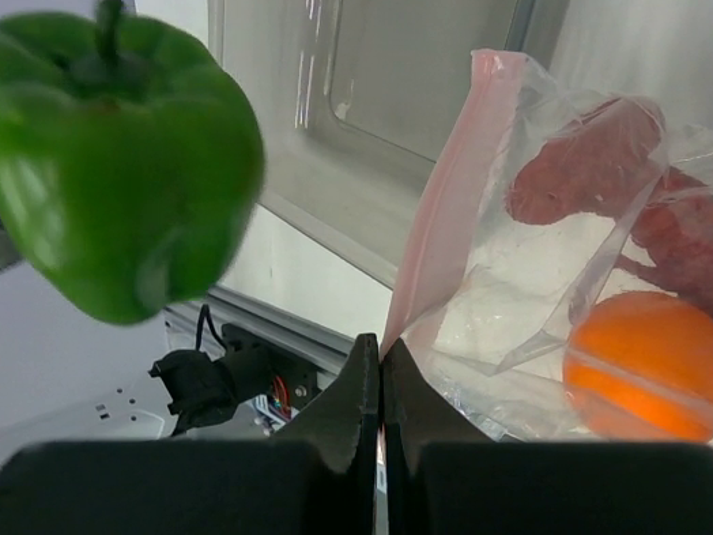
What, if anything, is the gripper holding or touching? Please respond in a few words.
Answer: The pink edge of a clear plastic bag
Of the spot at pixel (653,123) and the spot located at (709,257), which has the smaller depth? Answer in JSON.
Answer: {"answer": "spot located at (709,257)"}
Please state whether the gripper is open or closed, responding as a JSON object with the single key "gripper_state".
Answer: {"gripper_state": "closed"}
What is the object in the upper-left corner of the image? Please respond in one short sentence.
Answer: The object is a green bell pepper.
